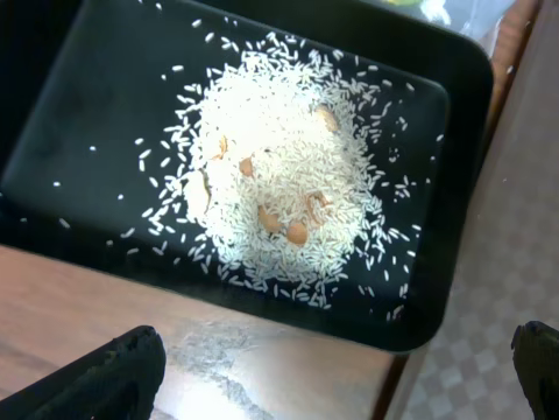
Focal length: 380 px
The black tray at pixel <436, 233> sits fifteen centimetres from the gripper's fingertips.
